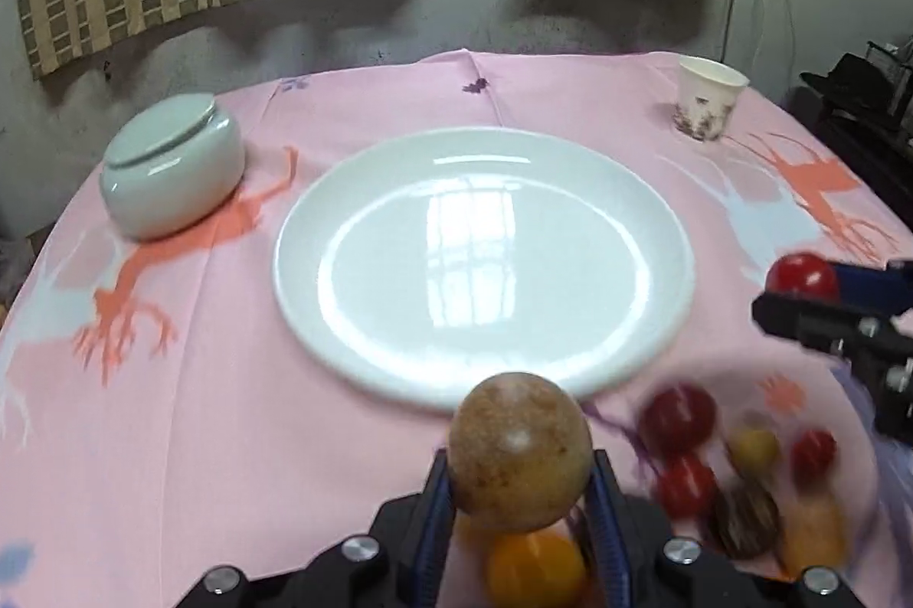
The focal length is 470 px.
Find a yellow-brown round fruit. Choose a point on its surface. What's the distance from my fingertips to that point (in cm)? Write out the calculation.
Where the fingertips would meet: at (518, 463), depth ≈ 13.1 cm
Yellow-brown round fruit: at (517, 440), depth ≈ 10.3 cm
Ahead = object depth − fingertip depth = 10.3 − 13.1 = -2.8 cm
Right of the fingertips ≈ 0.0 cm
Down from the fingertips ≈ -1.3 cm
Straight-line distance = √(ahead² + right² + down²) = √((-2.8)² + 0.0² + (-1.3)²) = 3.1 cm
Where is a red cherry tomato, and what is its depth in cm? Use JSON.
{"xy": [806, 274], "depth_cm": 14.7}
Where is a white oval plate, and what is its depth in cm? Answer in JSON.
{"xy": [444, 260], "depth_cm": 29.4}
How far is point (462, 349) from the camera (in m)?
0.25
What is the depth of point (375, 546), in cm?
7.6
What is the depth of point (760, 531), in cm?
18.2
